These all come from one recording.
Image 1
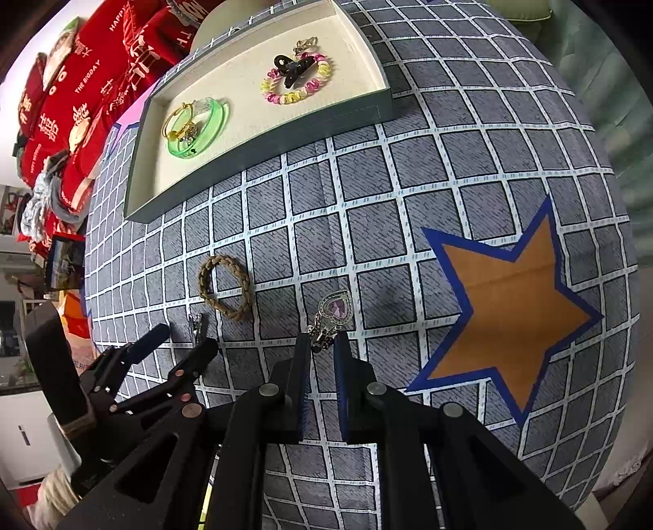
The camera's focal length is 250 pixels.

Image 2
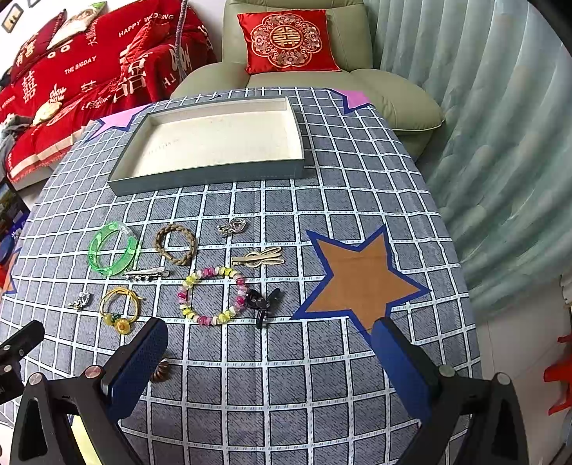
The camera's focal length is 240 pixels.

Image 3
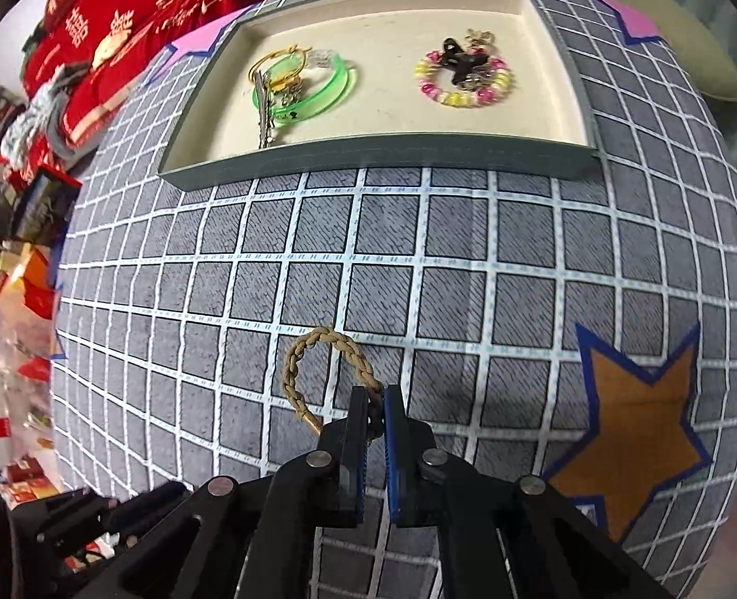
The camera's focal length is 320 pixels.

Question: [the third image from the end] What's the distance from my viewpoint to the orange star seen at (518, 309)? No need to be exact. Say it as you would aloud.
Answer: twelve centimetres

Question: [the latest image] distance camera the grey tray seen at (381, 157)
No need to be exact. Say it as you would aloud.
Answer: seventeen centimetres

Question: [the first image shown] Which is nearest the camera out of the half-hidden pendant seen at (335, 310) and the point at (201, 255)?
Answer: the half-hidden pendant seen at (335, 310)

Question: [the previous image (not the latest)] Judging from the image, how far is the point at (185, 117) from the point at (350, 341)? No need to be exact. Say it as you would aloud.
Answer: forty-seven centimetres

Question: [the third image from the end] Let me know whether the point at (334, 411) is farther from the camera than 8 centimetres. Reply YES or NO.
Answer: YES

